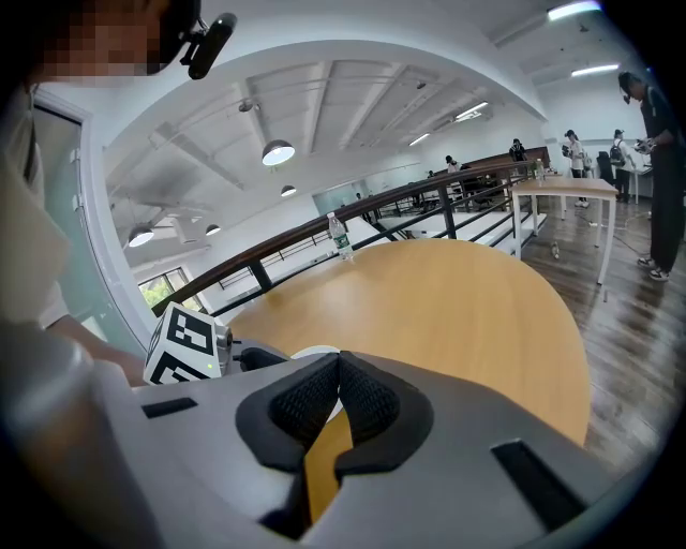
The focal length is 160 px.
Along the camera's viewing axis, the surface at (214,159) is 111.8 inches out.
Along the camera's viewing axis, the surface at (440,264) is 16.3 inches out.
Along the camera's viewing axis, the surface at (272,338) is 15.4 inches out.
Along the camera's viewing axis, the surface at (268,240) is 31.4 inches out.
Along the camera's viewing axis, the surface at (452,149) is 167.7 inches out.
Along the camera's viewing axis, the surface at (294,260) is 217.9 inches out.
